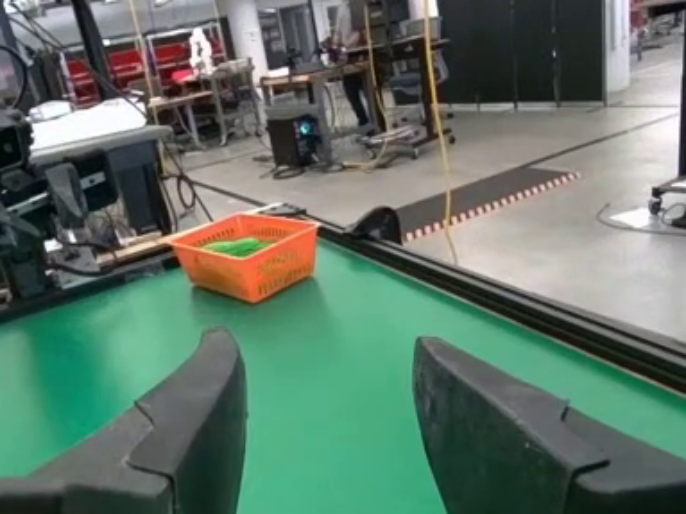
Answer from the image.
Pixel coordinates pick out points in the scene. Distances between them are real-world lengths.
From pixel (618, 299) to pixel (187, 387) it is 250 centimeters.
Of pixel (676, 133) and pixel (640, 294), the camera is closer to pixel (640, 294).
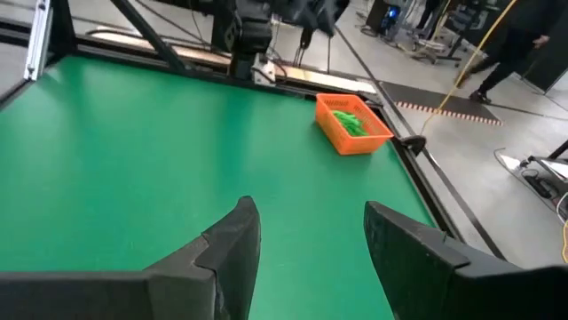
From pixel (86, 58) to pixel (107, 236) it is 44 centimeters.
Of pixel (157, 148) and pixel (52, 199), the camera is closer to pixel (52, 199).
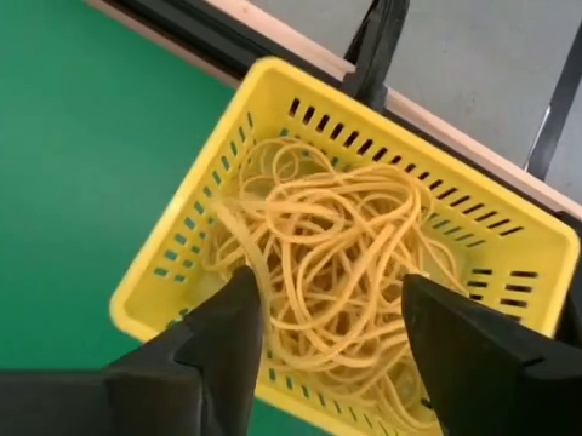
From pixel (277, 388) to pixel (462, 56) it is 132 centimeters.
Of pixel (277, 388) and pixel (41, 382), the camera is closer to pixel (41, 382).
